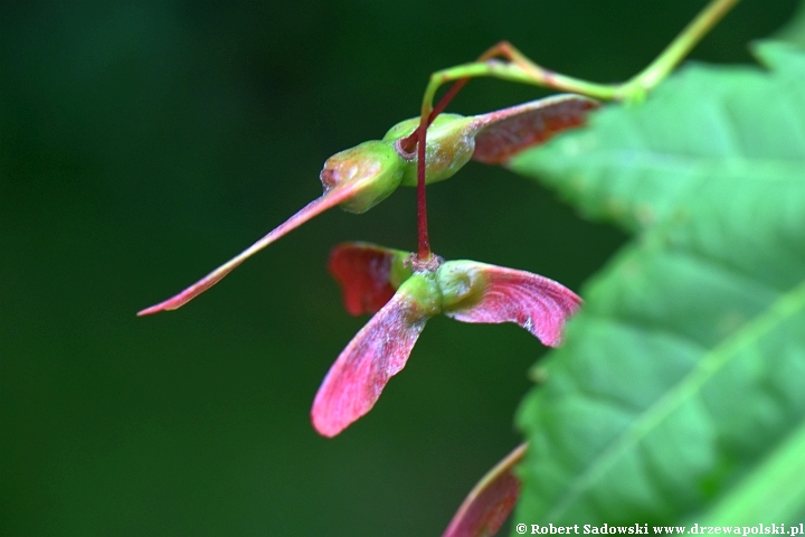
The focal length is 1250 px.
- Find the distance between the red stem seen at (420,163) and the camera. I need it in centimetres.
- 9.0 centimetres
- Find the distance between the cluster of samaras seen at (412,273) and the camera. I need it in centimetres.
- 9.5 centimetres
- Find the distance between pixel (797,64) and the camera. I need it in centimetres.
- 7.3 centimetres
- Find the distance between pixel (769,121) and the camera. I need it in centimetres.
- 7.1 centimetres
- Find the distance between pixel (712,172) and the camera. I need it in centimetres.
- 7.1 centimetres
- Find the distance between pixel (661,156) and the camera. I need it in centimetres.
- 7.2 centimetres
